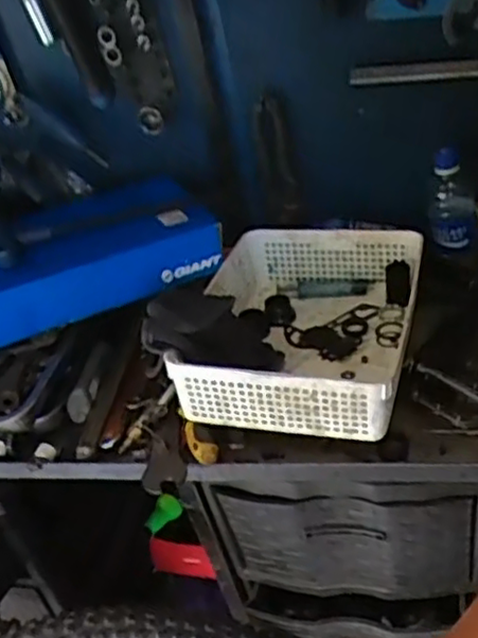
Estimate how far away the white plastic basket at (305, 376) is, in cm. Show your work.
Opposite edges: (164, 355), (405, 355)
Physical size ≈ 29.4 cm
Size in pixels = 405 - 164 = 241 px
Focal length ≈ 710 px
Distance from the camera = focal length × physical size / size in pixels = 710 × 29.4 / 241 = 86.6 cm
